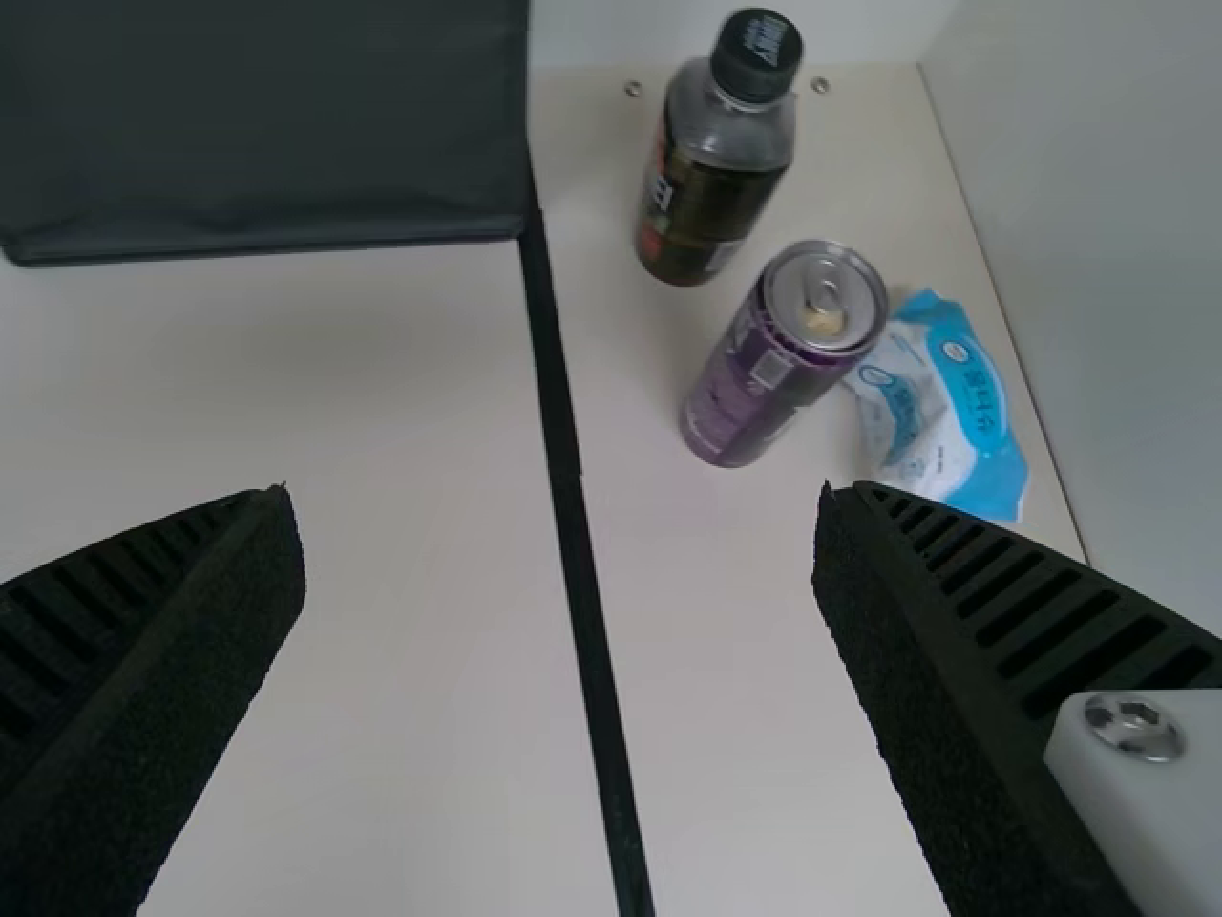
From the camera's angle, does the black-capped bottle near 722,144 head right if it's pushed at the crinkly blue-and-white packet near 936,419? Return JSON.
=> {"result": "yes"}
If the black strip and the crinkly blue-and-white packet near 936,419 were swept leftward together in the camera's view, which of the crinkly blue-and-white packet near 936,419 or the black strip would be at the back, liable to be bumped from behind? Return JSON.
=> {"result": "the crinkly blue-and-white packet"}
